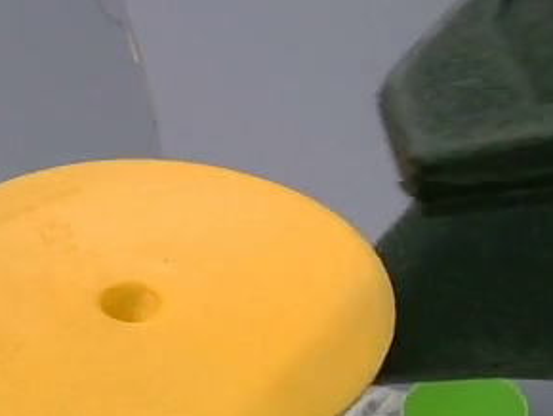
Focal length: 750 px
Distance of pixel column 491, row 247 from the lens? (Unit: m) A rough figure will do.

The depth is 0.13 m.

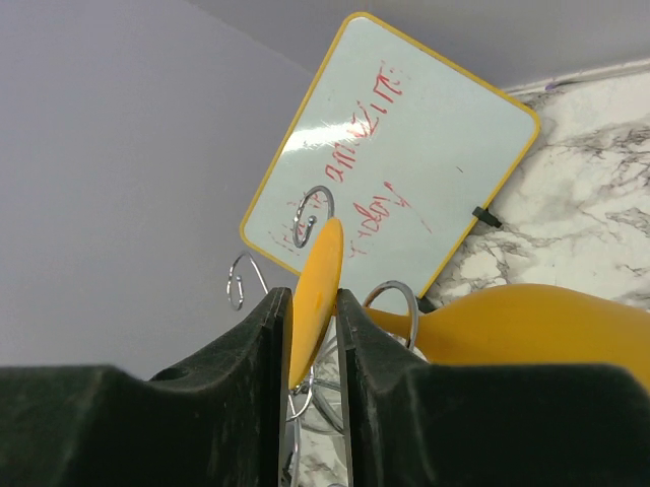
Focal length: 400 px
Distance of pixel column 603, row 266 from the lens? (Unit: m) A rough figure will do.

The depth is 0.42 m.

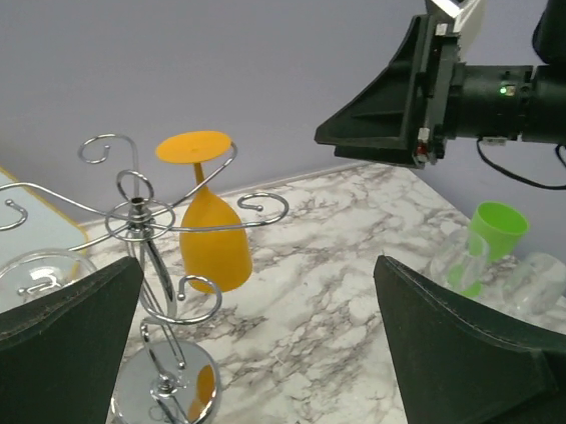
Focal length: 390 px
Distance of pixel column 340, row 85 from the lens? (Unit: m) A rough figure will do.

The depth is 0.87 m.

